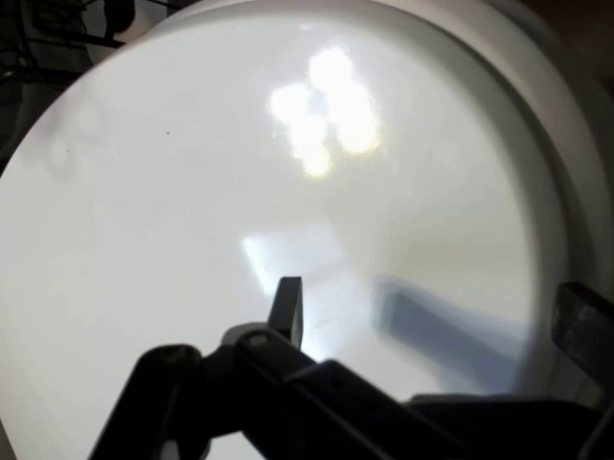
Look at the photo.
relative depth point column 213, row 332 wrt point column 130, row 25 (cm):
-21
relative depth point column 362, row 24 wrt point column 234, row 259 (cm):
-5
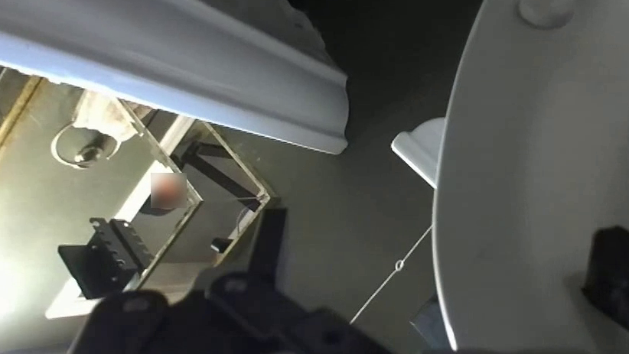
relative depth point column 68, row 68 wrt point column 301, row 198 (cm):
-33
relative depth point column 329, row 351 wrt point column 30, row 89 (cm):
-104
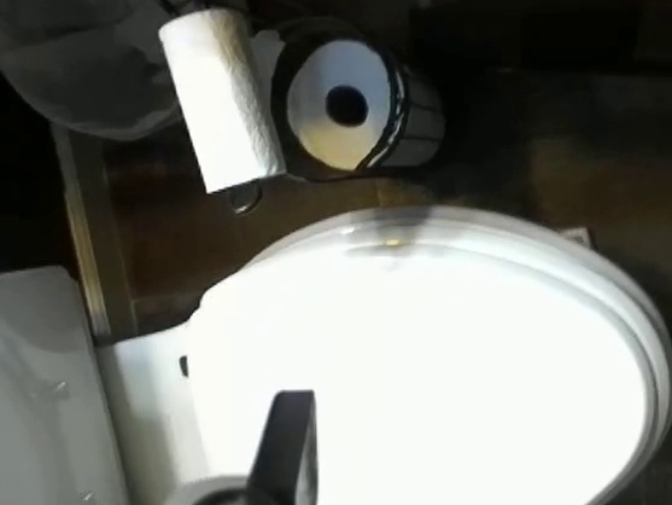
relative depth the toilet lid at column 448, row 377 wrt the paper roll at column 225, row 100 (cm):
19
